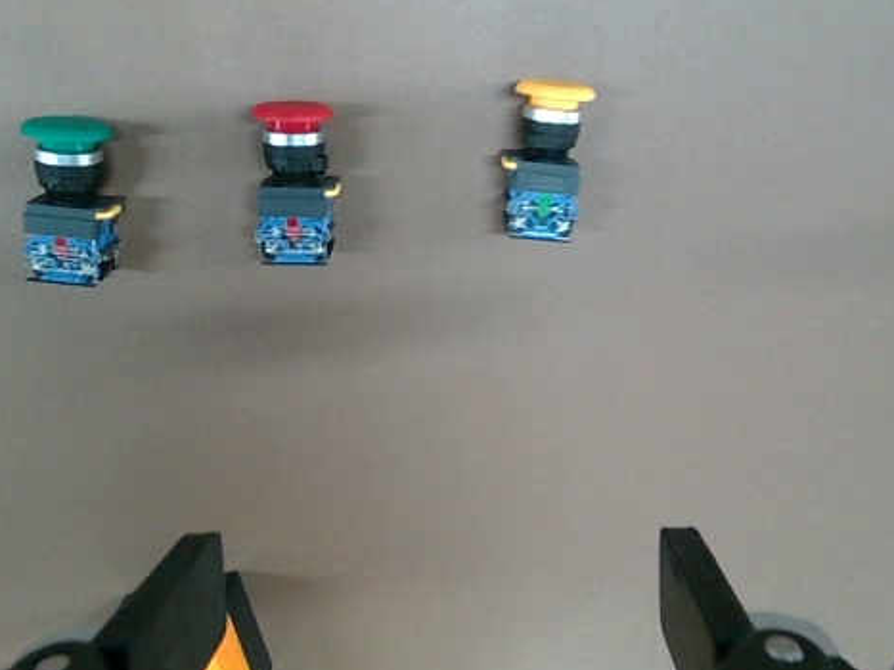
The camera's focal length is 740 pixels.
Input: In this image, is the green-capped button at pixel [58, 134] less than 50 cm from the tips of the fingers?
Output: yes
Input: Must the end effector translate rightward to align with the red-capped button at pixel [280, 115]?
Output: no
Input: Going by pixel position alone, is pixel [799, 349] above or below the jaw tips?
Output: above
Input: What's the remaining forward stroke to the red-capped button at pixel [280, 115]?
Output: 19.2 cm
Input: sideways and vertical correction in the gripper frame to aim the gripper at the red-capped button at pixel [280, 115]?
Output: left 8.4 cm, up 11.1 cm
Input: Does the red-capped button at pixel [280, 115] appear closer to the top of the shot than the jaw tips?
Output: yes
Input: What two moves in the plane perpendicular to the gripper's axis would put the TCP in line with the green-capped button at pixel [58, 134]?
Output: left 18.4 cm, up 10.2 cm
